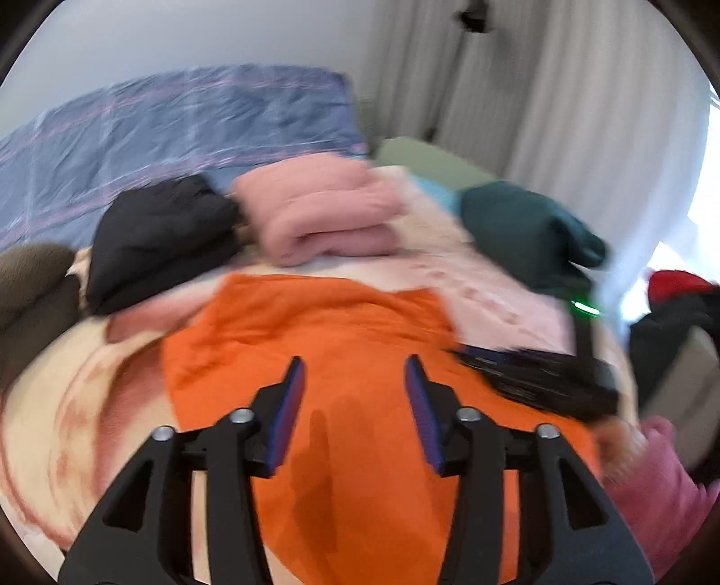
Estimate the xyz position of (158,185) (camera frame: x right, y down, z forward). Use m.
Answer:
(-0.341, -0.185, 0.355)

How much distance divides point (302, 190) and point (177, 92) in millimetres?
781

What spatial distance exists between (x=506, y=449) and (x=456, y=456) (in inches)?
0.66

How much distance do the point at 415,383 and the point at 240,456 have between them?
0.217ft

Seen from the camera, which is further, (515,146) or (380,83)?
(380,83)

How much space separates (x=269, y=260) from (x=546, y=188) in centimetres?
104.8

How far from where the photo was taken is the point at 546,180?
2.739 feet

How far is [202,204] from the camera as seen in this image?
11.61 inches

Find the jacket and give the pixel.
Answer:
(341, 324)

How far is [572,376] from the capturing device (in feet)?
0.490

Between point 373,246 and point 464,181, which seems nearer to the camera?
point 373,246

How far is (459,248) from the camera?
1.773 ft

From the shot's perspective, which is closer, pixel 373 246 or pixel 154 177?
pixel 373 246

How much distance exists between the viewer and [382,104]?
48.13 inches

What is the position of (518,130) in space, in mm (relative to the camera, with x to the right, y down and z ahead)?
(622, -643, 818)

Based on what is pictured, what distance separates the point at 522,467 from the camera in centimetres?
6.1

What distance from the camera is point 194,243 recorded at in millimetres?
287

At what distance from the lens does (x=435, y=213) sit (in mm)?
708
